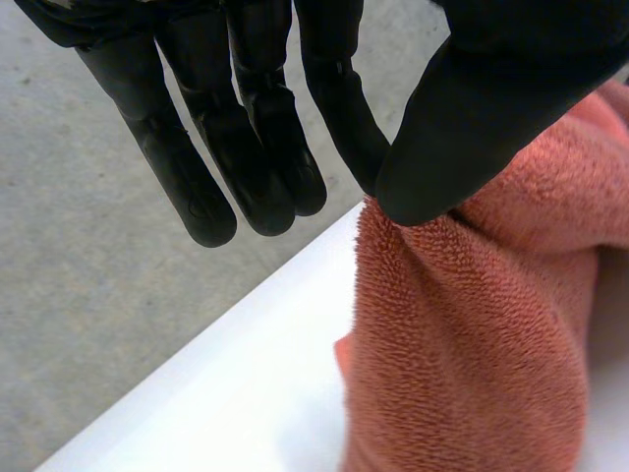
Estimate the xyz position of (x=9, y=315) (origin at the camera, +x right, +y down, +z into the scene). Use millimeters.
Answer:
(-473, 117, 591)

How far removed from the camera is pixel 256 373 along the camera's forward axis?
438mm

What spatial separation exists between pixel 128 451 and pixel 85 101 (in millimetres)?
528

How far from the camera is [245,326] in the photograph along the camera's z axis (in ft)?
1.915

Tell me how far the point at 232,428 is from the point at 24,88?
1.956 ft

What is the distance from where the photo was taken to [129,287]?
65.7cm

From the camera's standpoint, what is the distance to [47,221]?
60.6 cm

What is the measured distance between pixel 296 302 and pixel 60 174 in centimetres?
43.2

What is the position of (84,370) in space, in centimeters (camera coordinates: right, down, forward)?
(-38.3, 21.7, 63.4)

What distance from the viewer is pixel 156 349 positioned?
0.678 metres

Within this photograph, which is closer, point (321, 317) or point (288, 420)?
point (288, 420)

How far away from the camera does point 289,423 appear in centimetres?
33.1

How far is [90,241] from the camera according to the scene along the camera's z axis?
63.1 cm

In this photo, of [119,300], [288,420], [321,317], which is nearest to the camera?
[288,420]

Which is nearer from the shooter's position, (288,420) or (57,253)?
(288,420)

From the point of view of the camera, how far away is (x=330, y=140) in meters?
0.799

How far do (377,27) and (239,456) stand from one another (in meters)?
0.848

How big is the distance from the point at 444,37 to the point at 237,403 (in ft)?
2.990

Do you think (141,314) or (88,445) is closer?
(88,445)

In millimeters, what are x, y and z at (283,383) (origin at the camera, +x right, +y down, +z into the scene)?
(-32, 145, 389)

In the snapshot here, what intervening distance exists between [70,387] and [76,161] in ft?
1.212

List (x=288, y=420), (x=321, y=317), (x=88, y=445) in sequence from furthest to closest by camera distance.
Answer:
(x=88, y=445), (x=321, y=317), (x=288, y=420)

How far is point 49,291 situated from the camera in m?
0.611
